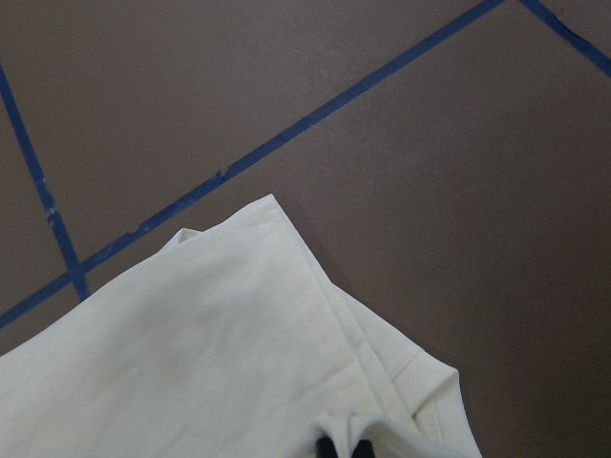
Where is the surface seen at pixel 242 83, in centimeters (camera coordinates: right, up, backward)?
(-5.2, 11.7, -35.8)

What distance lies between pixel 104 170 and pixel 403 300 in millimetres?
253

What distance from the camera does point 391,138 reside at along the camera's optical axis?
31.3cm

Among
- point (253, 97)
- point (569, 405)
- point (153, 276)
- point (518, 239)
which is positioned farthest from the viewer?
point (253, 97)

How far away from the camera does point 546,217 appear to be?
0.274 meters

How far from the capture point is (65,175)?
360mm

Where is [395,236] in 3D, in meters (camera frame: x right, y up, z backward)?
(0.058, -0.006, -0.289)

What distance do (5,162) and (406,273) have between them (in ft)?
1.137

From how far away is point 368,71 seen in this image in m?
0.337

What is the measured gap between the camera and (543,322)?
0.833 ft

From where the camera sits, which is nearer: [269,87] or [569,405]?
[569,405]

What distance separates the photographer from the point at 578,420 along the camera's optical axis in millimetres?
234

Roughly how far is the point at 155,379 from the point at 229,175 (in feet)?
0.489

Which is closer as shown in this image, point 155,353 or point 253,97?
point 155,353

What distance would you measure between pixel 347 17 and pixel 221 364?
28.4 cm

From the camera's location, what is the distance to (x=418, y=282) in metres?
0.276

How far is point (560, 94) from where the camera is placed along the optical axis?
300 mm

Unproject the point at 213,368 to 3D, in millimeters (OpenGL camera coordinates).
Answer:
(-59, -89, -277)

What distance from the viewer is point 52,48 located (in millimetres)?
419

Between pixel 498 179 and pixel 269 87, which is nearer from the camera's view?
pixel 498 179

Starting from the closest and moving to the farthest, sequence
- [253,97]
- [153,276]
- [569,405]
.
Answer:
[569,405]
[153,276]
[253,97]

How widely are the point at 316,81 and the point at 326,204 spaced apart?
10.5 centimetres

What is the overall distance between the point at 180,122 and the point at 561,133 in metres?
0.278
